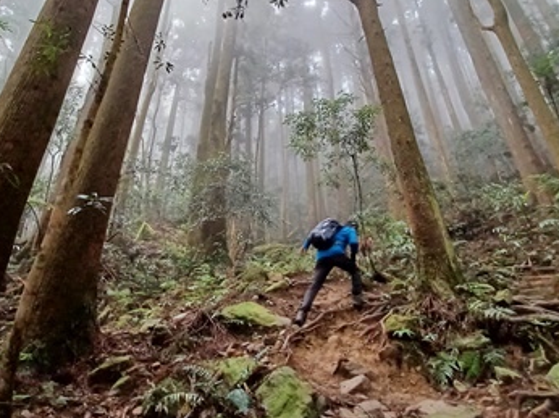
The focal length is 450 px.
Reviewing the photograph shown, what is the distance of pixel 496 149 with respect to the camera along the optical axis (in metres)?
18.9

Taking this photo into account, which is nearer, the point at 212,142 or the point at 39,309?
the point at 39,309

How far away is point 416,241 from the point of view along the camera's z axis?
21.0ft

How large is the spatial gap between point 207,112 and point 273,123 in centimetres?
2590

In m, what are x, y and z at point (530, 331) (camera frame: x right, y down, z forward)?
(2.92, 1.40, 5.34)

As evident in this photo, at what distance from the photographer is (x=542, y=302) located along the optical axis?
590cm

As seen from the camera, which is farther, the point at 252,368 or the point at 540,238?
the point at 540,238

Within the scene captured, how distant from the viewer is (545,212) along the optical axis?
32.3 ft

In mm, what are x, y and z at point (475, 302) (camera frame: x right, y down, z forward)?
(2445, 1140, 5688)

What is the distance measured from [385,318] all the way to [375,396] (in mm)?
1438

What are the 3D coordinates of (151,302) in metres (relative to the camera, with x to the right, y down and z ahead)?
(-2.28, 1.62, 8.14)

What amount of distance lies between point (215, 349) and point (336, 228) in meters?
2.56

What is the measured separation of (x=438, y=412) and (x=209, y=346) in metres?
2.90

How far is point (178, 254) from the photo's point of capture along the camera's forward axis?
1092 cm

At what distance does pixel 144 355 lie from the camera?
542cm

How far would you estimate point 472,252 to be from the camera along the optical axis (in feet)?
30.5

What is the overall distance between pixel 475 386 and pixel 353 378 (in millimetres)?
1259

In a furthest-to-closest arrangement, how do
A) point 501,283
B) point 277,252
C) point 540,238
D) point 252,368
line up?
point 277,252 > point 540,238 > point 501,283 > point 252,368

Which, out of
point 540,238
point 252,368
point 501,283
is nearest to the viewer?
point 252,368

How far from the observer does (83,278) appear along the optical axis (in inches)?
211

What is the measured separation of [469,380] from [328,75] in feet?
88.1

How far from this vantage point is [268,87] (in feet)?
83.6

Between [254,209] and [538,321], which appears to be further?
[254,209]
